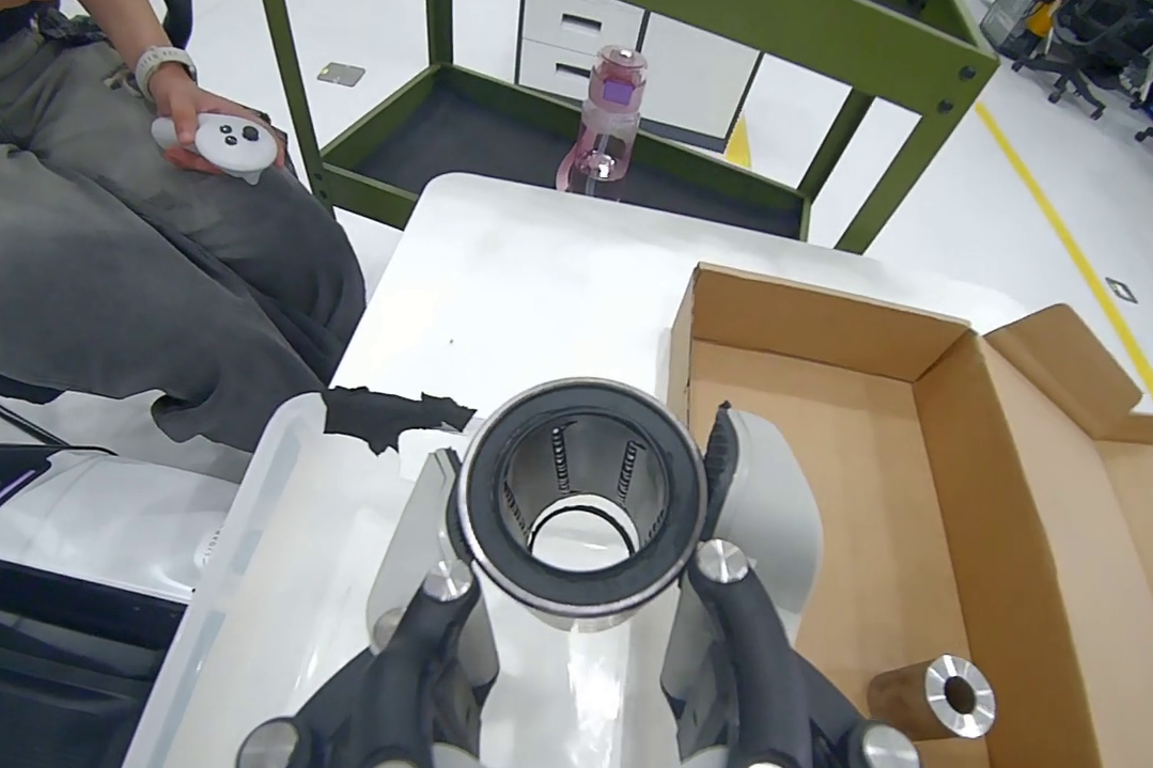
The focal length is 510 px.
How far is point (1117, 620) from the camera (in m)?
0.296
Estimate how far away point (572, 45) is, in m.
1.609
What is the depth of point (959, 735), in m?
0.236
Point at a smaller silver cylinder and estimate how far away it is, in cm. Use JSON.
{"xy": [932, 700], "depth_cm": 24.2}
